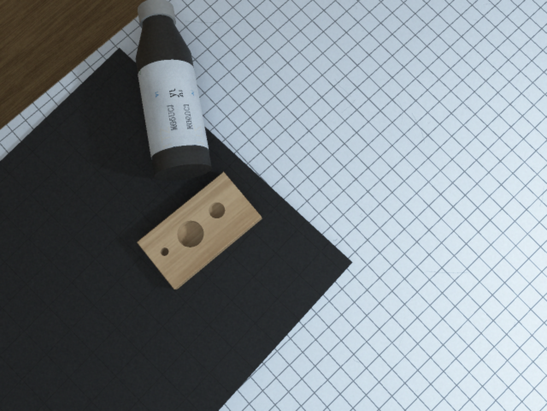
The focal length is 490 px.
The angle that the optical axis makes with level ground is 81 degrees.
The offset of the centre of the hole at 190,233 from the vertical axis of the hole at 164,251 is 1.0 inches.
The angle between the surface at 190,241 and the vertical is 89 degrees.
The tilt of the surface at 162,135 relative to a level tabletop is 20 degrees.
